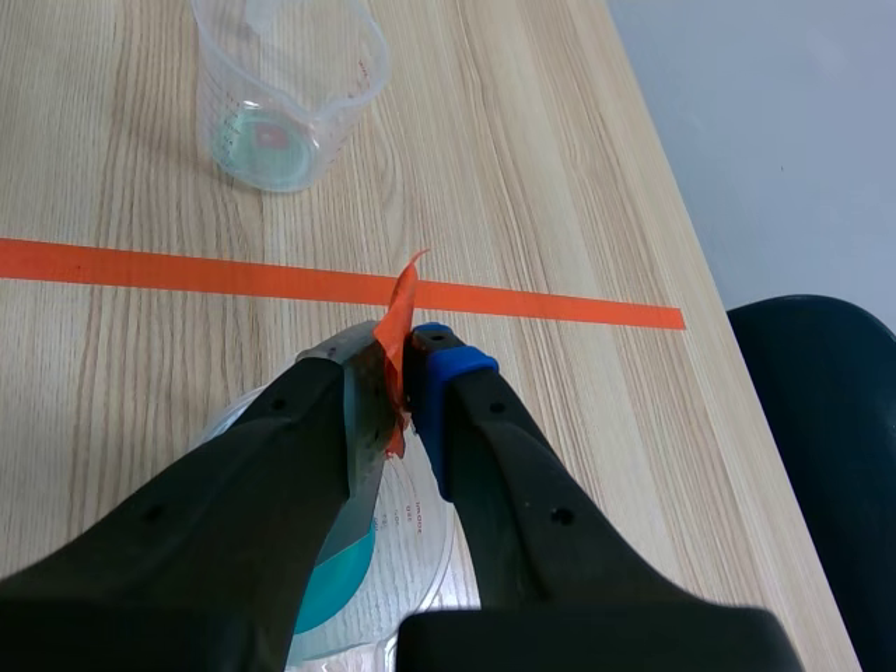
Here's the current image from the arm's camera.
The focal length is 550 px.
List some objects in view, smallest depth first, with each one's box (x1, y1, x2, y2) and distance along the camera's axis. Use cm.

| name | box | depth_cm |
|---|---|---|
| clear measuring cup | [192, 0, 389, 192] | 36.1 |
| black chair | [728, 295, 896, 672] | 46.5 |

